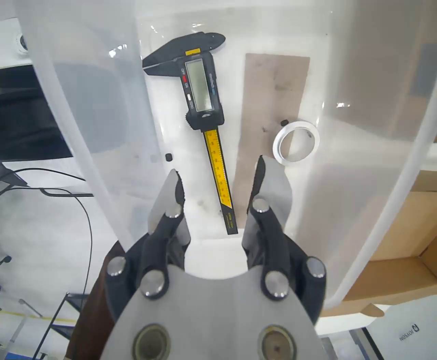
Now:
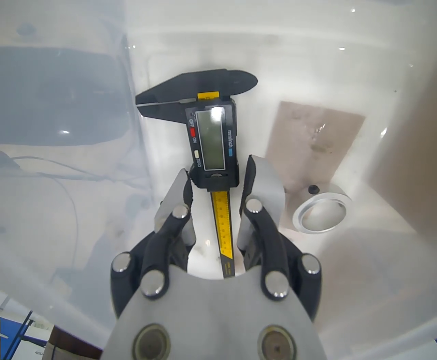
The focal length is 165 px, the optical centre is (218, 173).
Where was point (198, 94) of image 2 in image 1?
[186, 52]
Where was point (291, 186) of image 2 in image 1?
[267, 125]
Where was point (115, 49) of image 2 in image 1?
[127, 30]
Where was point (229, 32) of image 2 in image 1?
[202, 9]
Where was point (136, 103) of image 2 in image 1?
[143, 66]
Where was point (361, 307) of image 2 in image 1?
[344, 215]
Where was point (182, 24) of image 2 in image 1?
[171, 8]
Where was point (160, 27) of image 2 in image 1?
[157, 11]
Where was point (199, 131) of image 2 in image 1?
[189, 78]
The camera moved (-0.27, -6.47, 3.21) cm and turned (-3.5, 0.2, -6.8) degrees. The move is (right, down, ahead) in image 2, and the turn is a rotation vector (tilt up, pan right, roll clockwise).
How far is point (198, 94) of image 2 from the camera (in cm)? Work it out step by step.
In image 1: (186, 52)
Lens distortion: small
Without the rotation = (186, 52) rotated by (3.5, -0.2, 6.8) degrees = (200, 32)
Parallax in y = 32 - 94 = -62 px
Pixels from centre = 32 - 173 = -141 px
Depth = (focal length * move down - pixels from centre * move ahead) / parallax = (165 * (-6.47) - (-141) * 3.21) / (-62) = (-1067.55 - (-452.61)) / (-62) = -614.94 / (-62) = 9.9 cm
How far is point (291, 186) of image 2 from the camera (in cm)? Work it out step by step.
In image 1: (267, 125)
Lens distortion: small
Without the rotation = (267, 125) rotated by (3.5, -0.2, 6.8) degrees = (273, 120)
Parallax in y = 120 - 186 = -66 px
Pixels from centre = 120 - 173 = -53 px
Depth = (focal length * move down - pixels from centre * move ahead) / parallax = (165 * (-6.47) - (-53) * 3.21) / (-66) = (-1067.55 - (-170.13)) / (-66) = -897.42 / (-66) = 13.6 cm
